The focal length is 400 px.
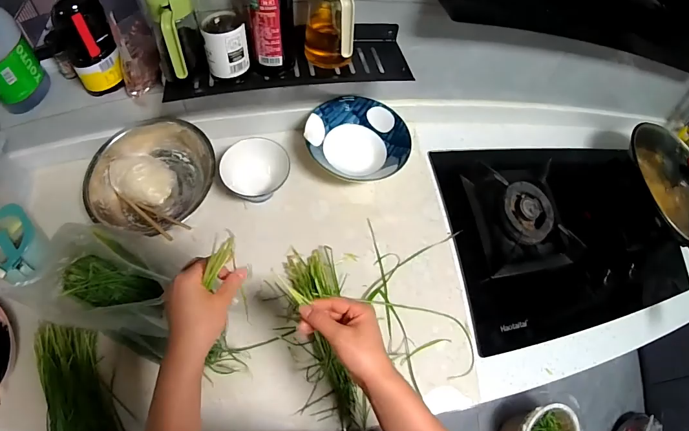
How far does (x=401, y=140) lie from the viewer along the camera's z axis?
773mm

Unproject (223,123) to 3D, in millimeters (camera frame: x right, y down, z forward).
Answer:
(-245, -193, 785)

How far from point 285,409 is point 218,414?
0.115m

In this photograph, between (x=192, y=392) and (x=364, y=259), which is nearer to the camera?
(x=192, y=392)

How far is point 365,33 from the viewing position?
2.183 ft

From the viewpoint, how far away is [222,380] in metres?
0.590

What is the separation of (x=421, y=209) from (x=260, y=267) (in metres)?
0.333

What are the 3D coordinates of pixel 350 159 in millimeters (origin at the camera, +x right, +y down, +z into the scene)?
(12, -111, 795)

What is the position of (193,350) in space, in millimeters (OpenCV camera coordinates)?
(-144, 132, 351)

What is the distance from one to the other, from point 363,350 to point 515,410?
1.337 meters

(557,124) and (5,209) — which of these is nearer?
(5,209)

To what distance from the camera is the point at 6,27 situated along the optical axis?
18.76 inches

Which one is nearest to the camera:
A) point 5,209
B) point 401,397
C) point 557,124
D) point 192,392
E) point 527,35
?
point 192,392

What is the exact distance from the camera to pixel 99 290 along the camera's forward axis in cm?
56.0

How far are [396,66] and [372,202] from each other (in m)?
0.270

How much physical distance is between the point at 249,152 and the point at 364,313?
42.2 centimetres

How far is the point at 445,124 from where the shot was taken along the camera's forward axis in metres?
0.872

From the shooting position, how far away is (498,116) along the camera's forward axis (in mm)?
887

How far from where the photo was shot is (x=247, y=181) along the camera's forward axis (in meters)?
0.733

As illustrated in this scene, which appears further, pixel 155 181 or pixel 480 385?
pixel 155 181

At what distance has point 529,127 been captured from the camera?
90.9cm

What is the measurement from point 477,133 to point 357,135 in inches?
11.11

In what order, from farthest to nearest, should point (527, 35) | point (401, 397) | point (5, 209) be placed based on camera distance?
point (527, 35) > point (5, 209) > point (401, 397)
